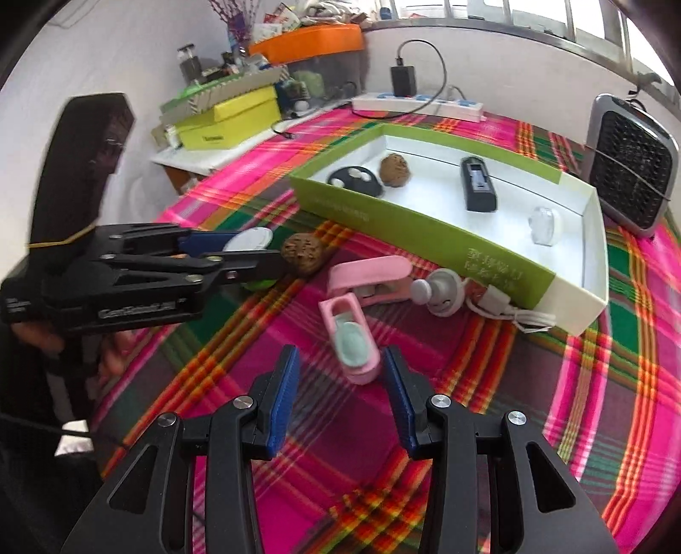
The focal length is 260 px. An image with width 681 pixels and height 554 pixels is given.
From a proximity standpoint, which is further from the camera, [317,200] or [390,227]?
[317,200]

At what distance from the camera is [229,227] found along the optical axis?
0.236 m

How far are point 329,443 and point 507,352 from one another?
0.337 feet

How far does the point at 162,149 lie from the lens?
73.4 centimetres

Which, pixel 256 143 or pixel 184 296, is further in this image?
pixel 256 143

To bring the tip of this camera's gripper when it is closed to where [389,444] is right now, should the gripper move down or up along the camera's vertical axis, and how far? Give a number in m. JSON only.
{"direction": "down", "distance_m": 0.035}

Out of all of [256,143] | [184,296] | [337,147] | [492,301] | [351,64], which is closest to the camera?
[184,296]

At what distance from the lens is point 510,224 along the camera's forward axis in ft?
0.560

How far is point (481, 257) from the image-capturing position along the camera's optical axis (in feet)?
0.426

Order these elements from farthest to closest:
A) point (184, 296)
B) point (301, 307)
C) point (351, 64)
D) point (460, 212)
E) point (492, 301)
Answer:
point (351, 64) → point (460, 212) → point (301, 307) → point (492, 301) → point (184, 296)

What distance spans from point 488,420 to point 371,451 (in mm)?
57

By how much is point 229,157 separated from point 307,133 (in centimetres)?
14.5

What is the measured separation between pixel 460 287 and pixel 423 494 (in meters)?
0.101

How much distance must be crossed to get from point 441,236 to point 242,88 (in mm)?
478

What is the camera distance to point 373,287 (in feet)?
0.453

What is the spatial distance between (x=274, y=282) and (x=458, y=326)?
0.120 meters

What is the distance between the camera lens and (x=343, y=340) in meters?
0.116

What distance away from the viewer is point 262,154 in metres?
0.350

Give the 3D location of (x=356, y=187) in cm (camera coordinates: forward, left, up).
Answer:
(20.4, -1.4, 8.1)

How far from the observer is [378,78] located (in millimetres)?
528

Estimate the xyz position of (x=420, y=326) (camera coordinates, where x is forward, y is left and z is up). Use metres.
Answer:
(0.137, -0.045, -0.022)

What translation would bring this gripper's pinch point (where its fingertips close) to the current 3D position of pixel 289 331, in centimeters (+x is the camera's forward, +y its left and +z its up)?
(2.1, 3.0, 1.0)

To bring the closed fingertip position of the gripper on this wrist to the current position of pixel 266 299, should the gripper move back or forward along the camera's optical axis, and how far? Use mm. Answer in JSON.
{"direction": "forward", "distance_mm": 40}

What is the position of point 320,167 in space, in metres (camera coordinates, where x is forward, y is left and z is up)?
(0.220, 0.016, 0.107)

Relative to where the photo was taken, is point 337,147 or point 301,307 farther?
point 337,147

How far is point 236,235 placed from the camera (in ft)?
0.586

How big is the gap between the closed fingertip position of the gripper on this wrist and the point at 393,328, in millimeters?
33
